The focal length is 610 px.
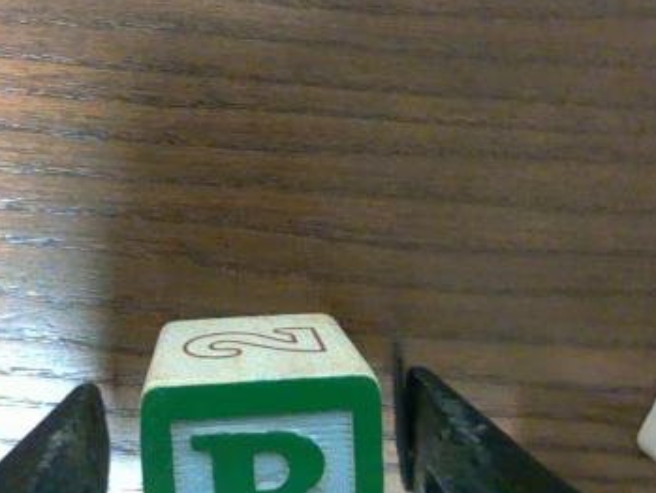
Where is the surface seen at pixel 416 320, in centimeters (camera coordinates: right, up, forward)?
(1.5, -1.3, 11.2)

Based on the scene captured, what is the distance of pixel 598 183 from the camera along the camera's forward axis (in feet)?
0.374

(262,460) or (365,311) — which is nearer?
(262,460)

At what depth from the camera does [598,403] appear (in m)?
0.120

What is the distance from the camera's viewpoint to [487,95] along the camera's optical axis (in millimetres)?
108

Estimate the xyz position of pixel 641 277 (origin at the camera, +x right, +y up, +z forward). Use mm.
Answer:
(55, -5, 118)

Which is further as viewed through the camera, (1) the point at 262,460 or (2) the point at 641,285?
(2) the point at 641,285

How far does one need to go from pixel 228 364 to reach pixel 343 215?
0.036m

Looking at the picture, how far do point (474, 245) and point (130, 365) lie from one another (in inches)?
2.50

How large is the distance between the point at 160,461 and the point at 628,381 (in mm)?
88

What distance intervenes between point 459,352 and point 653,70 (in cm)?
6.0

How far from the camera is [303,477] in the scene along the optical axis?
79 mm

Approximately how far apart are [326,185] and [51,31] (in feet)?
0.172

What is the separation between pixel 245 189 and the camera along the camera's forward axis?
4.04 inches

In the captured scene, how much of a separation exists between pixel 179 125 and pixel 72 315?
1.47 inches

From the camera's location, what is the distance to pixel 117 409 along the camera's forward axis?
0.341ft

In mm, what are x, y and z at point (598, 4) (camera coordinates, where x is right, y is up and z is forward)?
(46, 42, 110)

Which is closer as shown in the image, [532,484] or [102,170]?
[532,484]

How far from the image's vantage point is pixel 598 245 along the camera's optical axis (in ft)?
0.380

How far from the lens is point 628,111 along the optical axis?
0.372ft

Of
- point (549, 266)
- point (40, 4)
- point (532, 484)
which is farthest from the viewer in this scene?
point (549, 266)

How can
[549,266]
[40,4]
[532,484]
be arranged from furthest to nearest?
[549,266] > [40,4] > [532,484]

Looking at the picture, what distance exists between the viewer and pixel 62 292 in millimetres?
99
